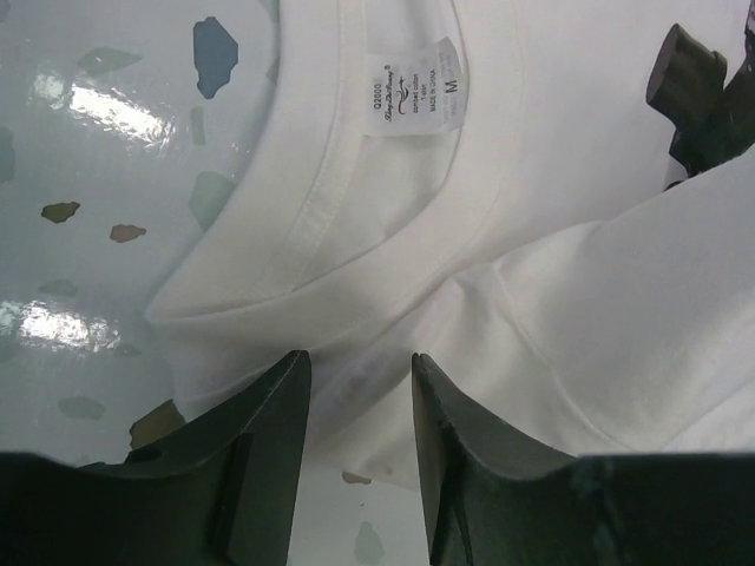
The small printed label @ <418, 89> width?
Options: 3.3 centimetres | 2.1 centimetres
3.3 centimetres
